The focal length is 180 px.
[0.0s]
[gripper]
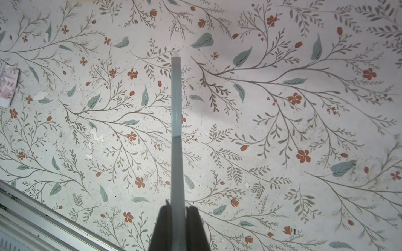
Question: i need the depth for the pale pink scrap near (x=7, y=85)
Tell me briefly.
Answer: It's about 0.294 m away.

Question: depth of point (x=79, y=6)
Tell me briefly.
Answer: Around 0.278 m.

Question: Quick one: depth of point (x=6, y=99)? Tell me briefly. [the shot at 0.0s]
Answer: It's 0.299 m away.

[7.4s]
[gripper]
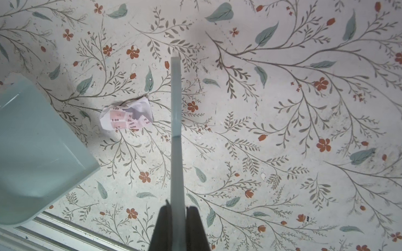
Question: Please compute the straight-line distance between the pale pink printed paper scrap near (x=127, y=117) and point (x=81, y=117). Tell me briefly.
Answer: It's about 0.072 m.

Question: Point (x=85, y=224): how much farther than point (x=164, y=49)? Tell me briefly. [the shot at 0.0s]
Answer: Estimated 0.048 m.

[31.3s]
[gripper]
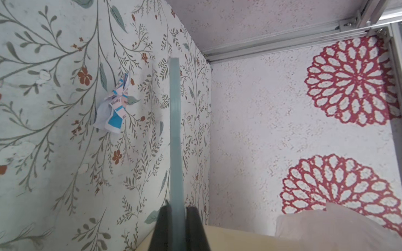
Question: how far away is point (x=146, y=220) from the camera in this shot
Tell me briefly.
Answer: The depth is 0.258 m.

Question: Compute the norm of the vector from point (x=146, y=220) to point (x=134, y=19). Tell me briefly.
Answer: About 0.264 m.

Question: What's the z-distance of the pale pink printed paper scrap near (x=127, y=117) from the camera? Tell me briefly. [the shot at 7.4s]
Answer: 0.248 m.

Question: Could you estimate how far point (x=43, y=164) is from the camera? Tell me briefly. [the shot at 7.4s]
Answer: It's 0.210 m away.

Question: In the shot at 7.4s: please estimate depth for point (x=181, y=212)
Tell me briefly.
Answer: It's 0.089 m away.

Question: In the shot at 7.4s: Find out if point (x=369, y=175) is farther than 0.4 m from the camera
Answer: No.

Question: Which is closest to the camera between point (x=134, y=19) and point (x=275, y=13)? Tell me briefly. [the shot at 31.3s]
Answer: The nearer one is point (x=134, y=19).

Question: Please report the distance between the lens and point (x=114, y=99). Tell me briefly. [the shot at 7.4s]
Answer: The depth is 0.247 m.

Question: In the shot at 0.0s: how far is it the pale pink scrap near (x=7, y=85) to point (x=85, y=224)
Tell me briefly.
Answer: About 0.278 m apart.

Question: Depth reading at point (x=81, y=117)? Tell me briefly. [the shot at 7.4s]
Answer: Point (x=81, y=117) sits about 0.251 m away.

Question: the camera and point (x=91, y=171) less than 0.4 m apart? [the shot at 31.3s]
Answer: Yes.

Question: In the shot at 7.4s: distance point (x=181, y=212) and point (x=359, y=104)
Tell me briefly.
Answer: 0.272 m or so.

